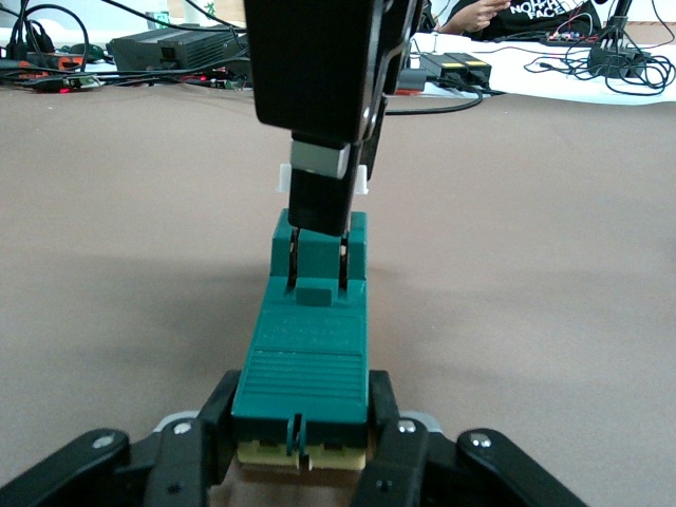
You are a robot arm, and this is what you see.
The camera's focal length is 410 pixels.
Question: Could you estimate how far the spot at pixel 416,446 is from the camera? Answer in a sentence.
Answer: The distance between the camera and the spot at pixel 416,446 comes out to 10.7cm.

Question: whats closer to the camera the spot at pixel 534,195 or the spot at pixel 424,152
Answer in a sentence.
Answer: In the depth comparison of the spot at pixel 534,195 and the spot at pixel 424,152, the closer one is the spot at pixel 534,195.

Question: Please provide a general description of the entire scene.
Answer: Black mechanical gripper parts in the foreground hold a teal plastic object, which also meets a black device extending down from above. Behind them lies a broad, plain brownish-grey surface. Electronic equipment, cables and part of a person in a dark printed shirt are visible along the far edge.

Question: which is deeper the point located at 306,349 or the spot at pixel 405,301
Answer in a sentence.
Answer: When the point located at 306,349 and the spot at pixel 405,301 are compared by camera distance, the farther is the spot at pixel 405,301.

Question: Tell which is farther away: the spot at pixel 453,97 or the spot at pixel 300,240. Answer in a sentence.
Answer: For the spot at pixel 453,97 versus the spot at pixel 300,240, the deeper object is the spot at pixel 453,97.

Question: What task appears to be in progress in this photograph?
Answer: A teal connector-like object is being held between a gripper in the foreground and another black robotic device, possibly for a handover.

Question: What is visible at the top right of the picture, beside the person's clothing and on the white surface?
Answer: A tangle of black cables.

